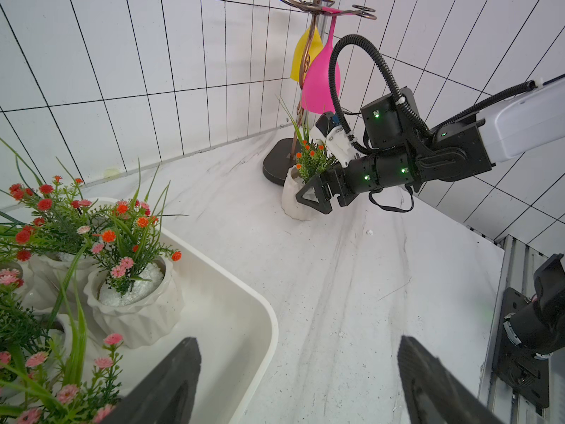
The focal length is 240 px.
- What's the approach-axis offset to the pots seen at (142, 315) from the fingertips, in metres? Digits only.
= 0.122
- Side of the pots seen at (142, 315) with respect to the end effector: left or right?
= left
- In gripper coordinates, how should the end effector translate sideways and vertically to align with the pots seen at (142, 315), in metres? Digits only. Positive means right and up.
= (-0.166, -0.123)
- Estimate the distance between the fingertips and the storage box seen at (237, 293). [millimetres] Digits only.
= 227
